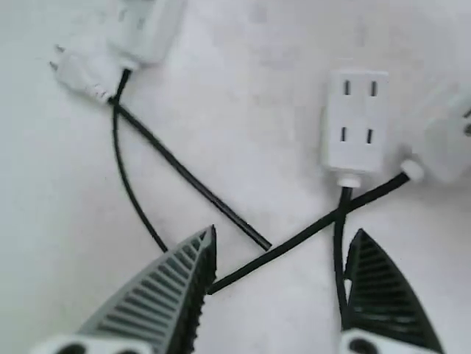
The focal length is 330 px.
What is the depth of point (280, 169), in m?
0.176
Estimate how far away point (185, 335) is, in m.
0.088
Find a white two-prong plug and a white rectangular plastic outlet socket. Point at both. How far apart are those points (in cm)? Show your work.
White two-prong plug: pixel (80, 69), depth ≈ 18.9 cm
White rectangular plastic outlet socket: pixel (357, 118), depth ≈ 15.9 cm
Gap across the image ≈ 14.7 cm
Depth gap = 18.9 - 15.9 = 3.0 cm
Total distance = √(gap across the image² + depth gap²) = √(14.7² + 3.0²) = 15.0 cm
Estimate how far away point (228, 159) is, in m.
0.181
